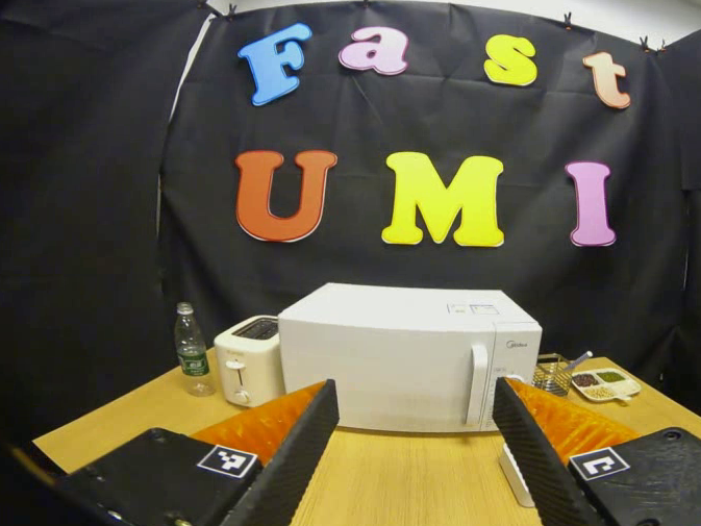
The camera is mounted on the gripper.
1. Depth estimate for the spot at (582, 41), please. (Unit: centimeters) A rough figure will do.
Around 71 cm.
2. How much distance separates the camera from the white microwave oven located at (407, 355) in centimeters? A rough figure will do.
Around 45 cm.
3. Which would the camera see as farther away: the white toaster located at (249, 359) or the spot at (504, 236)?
The spot at (504, 236).
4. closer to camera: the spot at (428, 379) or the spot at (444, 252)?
The spot at (428, 379).
